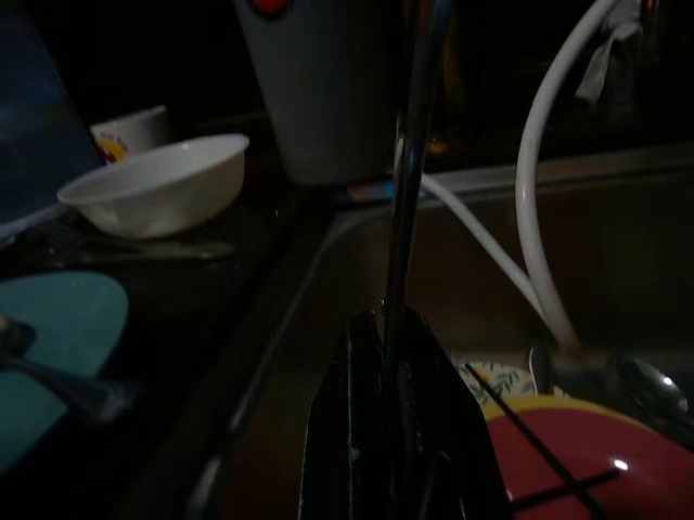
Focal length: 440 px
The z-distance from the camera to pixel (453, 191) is 383 mm.
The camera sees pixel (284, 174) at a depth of 444 mm.
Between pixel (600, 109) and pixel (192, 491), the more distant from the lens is pixel (600, 109).
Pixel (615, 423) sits 316 mm from the camera.
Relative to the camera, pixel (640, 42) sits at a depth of 348 mm.
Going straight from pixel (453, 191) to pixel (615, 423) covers 217 mm.
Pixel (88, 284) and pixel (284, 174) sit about 232 mm from each other.
